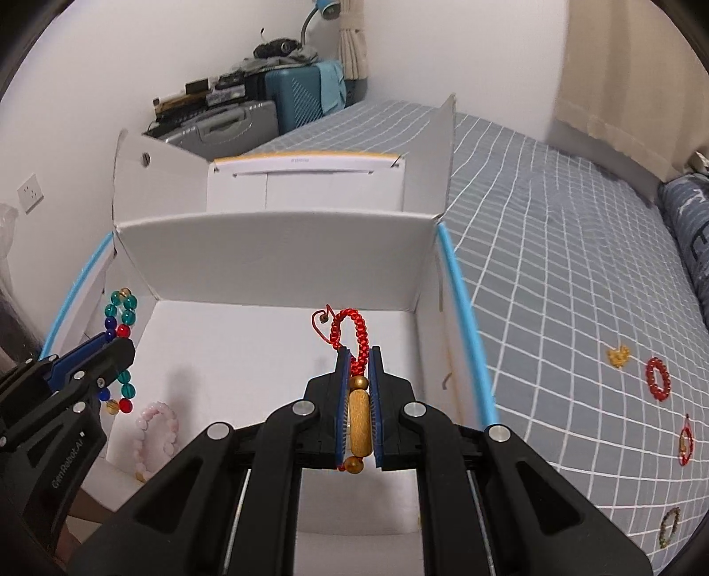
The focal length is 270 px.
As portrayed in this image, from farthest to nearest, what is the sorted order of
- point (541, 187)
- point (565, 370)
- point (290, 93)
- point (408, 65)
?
point (408, 65), point (290, 93), point (541, 187), point (565, 370)

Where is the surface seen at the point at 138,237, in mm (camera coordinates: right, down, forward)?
(-235, -53, 211)

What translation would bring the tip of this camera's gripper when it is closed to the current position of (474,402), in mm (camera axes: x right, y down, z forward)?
(55, 21, -9)

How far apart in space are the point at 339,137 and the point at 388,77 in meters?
0.555

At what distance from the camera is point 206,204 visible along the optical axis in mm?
413

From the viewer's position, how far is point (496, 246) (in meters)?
0.400

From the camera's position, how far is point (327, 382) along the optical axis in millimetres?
91

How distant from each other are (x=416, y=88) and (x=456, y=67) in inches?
8.45

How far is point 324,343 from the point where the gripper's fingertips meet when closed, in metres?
0.140

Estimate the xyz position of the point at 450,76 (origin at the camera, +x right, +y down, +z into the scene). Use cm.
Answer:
(36.7, -87.7, 83.3)

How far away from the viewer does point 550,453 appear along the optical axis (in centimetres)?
17.9

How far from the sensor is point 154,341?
0.247 meters

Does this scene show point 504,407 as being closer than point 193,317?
Yes

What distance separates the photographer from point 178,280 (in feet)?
0.855

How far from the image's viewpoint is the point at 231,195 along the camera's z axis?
1.351ft

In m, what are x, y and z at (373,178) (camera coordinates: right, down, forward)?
(0.019, -0.177, 0.415)

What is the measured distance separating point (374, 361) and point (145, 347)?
29.4 cm

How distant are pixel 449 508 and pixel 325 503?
182mm

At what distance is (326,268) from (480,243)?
0.276m

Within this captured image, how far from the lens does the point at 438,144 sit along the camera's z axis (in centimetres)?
22.7

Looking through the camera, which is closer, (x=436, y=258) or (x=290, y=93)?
(x=436, y=258)

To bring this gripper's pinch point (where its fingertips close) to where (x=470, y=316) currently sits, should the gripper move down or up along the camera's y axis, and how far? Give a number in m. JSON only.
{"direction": "up", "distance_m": 0.021}

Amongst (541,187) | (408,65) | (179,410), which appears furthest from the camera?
(408,65)

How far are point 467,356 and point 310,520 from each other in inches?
6.89

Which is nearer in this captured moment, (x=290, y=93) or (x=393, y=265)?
(x=393, y=265)

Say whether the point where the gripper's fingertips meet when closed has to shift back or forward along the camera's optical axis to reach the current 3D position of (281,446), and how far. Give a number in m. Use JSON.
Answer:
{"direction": "back", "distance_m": 0.071}

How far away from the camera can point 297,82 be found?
0.763m
